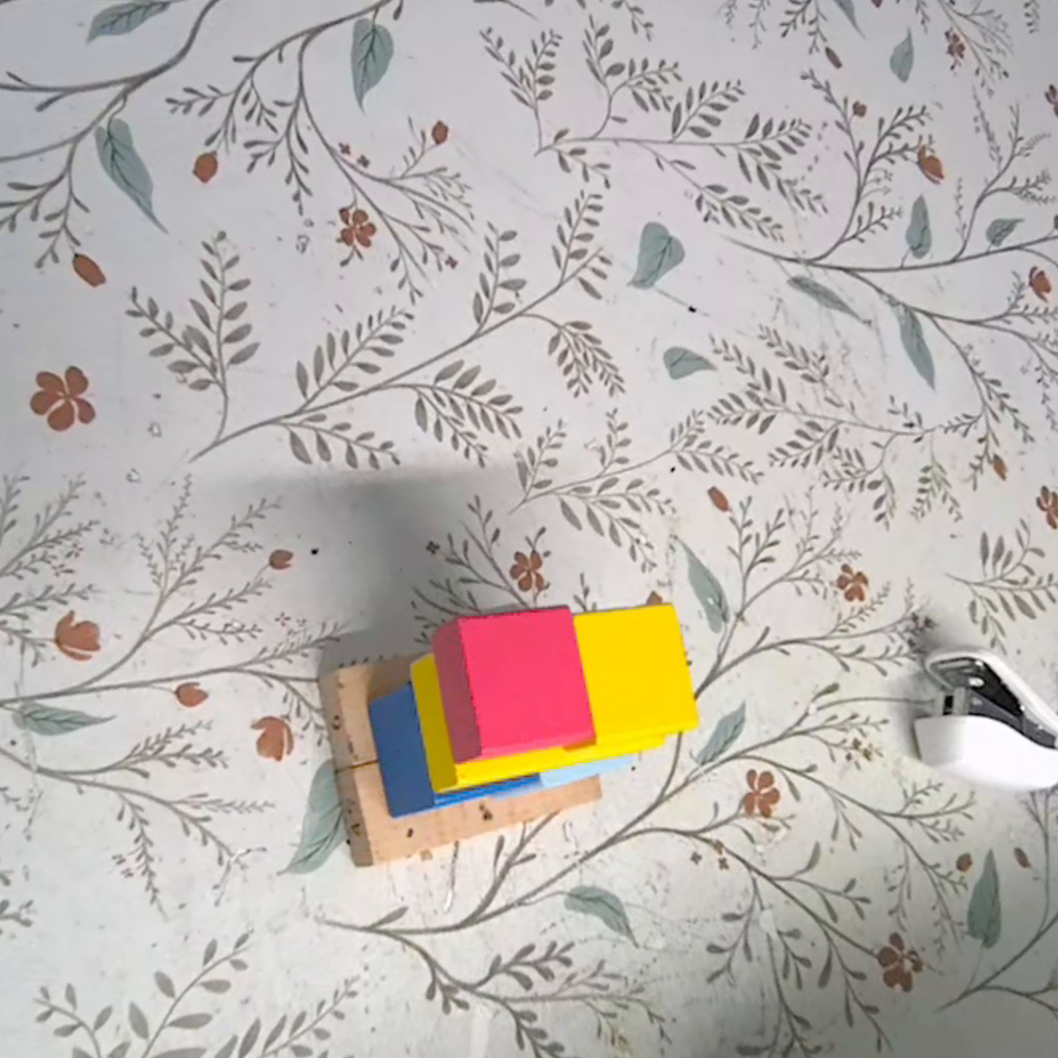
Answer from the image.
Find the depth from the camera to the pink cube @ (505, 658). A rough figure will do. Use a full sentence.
The camera is separated from the pink cube @ (505, 658) by 24 centimeters.

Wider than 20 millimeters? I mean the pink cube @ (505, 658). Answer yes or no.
yes

